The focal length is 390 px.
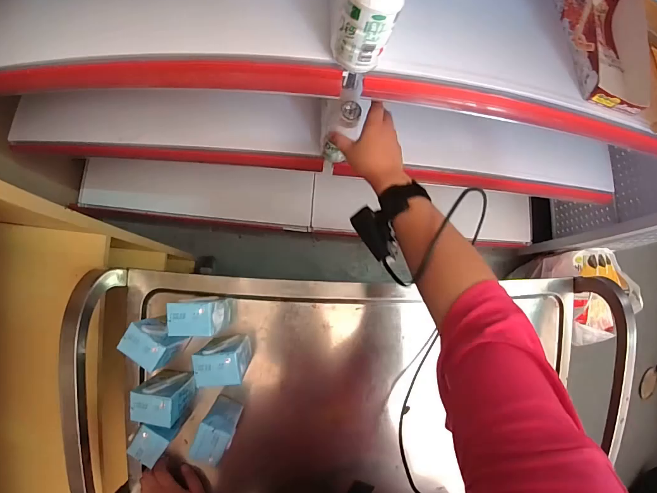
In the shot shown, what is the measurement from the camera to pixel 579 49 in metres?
0.40

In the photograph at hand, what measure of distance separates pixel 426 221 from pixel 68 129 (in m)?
0.68

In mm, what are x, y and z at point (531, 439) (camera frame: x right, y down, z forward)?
(127, 121, 195)

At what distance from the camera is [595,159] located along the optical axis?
0.74 meters

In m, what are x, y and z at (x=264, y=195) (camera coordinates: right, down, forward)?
(-0.176, -0.139, 1.055)

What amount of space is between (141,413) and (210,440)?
8.1 centimetres

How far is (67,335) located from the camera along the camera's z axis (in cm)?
34.7

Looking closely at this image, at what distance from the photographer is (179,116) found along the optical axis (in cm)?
62.9

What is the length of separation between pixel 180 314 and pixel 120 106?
45.7 cm

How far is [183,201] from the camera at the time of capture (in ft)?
3.36

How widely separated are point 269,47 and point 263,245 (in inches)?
33.50

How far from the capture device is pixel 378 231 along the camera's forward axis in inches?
17.77

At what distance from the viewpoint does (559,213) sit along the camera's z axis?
1.13 m

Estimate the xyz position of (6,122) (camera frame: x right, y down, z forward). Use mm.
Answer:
(-671, -243, 575)

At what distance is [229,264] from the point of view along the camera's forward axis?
1.17 metres

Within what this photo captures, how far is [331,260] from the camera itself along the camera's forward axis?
1.24 m
